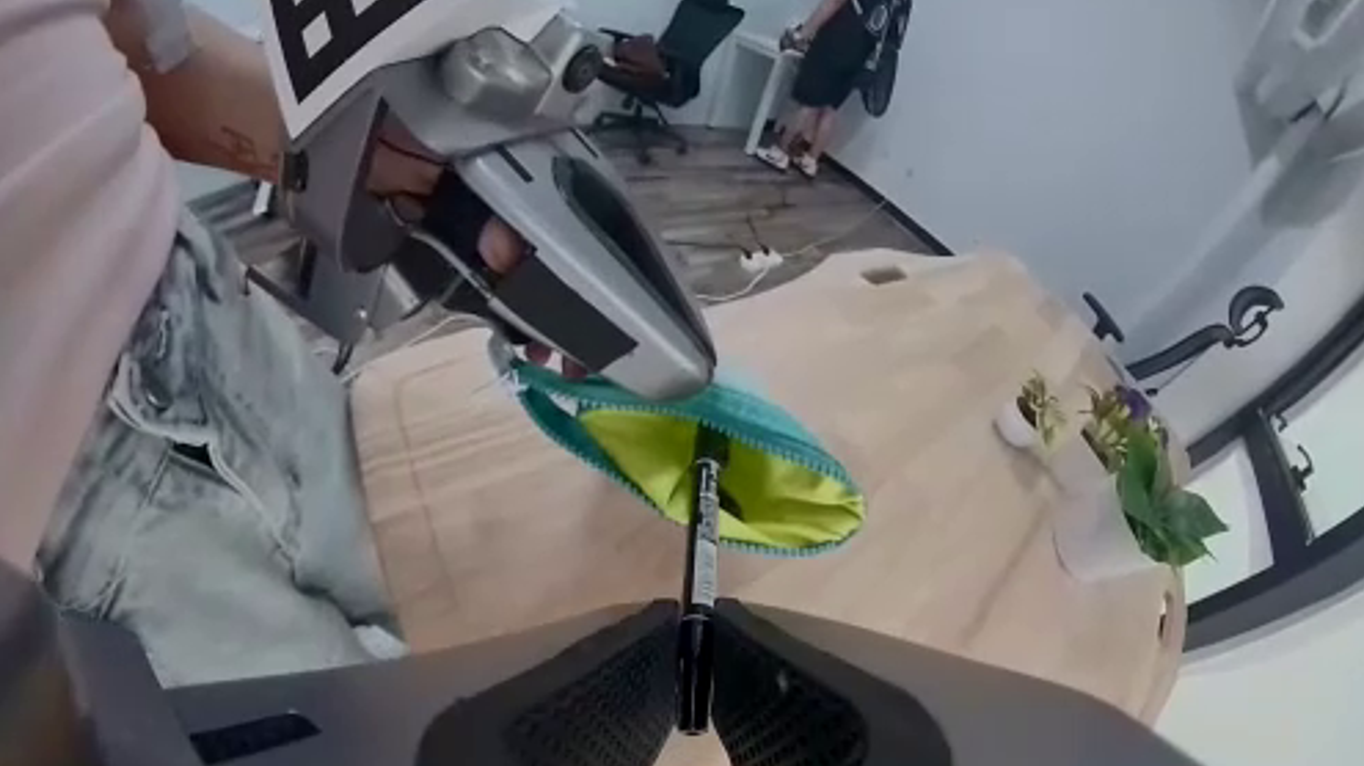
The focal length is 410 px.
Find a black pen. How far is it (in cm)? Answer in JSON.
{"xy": [704, 563], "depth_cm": 12.2}
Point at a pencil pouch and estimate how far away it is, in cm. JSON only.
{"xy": [742, 467], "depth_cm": 15.5}
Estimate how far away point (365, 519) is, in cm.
22.8
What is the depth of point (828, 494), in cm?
14.7
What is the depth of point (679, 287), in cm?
15.6
